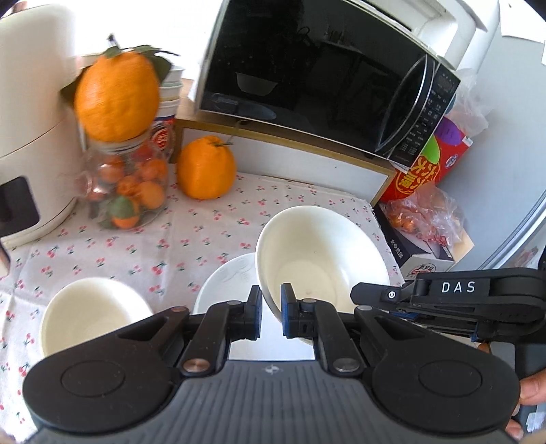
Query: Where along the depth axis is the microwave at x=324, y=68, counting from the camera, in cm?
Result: 32.8 cm
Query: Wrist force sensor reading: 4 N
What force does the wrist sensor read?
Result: 4 N
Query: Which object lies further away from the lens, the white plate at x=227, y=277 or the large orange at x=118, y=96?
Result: the white plate
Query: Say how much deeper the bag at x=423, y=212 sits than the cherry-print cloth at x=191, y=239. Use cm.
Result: 29.1 cm
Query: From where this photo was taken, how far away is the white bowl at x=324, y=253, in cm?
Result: 21.2 cm
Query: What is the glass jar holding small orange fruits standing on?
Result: A patterned tablecloth
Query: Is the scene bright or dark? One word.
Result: Bright
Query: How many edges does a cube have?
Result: 12 edges
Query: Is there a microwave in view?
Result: Yes, there is a microwave at the back.
